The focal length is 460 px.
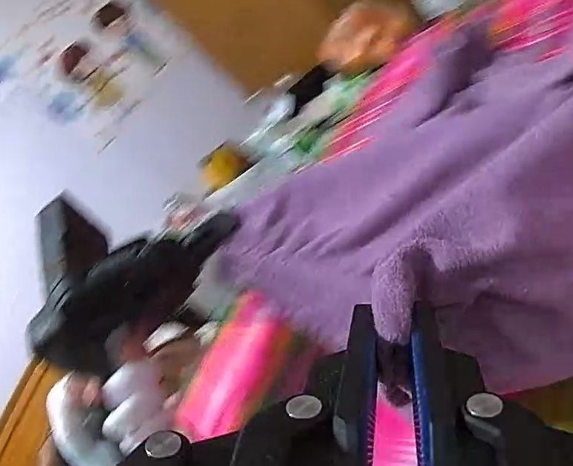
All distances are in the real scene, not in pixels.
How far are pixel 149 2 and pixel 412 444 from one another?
2.306 metres

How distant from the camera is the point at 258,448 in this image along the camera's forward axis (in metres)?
0.070

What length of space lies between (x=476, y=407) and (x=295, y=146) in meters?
1.253

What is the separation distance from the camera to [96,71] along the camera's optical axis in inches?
74.73

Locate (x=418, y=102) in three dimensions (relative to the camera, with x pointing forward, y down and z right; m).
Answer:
(0.428, -0.130, 0.128)

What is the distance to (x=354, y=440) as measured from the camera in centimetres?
7.4

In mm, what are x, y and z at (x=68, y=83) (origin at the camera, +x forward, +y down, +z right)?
(1833, -632, -1022)

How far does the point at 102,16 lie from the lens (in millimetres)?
1915

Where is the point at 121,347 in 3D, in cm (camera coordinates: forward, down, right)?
(29.0, 7.7, -11.4)

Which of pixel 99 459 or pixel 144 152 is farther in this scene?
pixel 144 152

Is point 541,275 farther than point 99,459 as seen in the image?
No

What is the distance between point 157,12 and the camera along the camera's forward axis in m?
2.037

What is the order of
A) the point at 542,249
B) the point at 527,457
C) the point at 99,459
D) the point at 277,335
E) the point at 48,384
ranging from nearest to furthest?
the point at 527,457
the point at 542,249
the point at 99,459
the point at 277,335
the point at 48,384

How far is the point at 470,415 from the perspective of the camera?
0.237 feet

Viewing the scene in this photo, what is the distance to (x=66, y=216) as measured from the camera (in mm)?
324

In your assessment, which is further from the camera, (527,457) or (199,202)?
(199,202)

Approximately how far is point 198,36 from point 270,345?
1.952 metres

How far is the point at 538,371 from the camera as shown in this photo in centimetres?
13.7

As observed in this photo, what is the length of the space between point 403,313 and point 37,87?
6.965 ft

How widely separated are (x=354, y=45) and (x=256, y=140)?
436mm

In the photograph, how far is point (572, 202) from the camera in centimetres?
12.8

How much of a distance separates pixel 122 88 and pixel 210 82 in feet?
1.469

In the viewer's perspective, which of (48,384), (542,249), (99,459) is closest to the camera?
(542,249)
